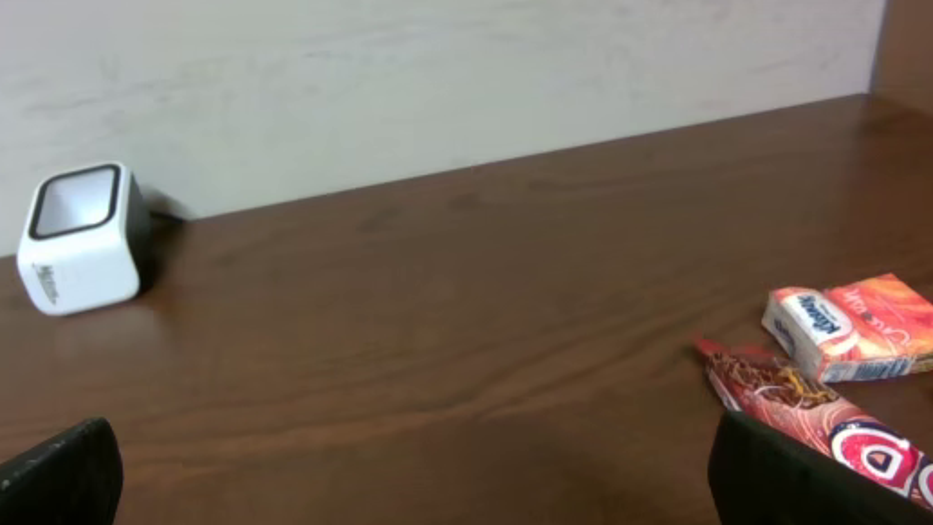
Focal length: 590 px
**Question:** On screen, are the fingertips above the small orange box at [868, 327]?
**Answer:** no

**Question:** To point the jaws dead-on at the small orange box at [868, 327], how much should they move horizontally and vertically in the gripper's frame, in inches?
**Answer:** 9.4 inches to the right, 3.5 inches down

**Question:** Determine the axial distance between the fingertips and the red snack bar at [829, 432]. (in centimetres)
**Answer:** 13.1 centimetres

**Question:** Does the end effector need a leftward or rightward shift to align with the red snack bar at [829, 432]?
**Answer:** right

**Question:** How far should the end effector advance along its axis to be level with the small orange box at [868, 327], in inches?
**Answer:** 7.5 inches

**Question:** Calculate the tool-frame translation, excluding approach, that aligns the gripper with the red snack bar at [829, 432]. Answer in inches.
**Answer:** 7.3 inches to the right, 4.1 inches down

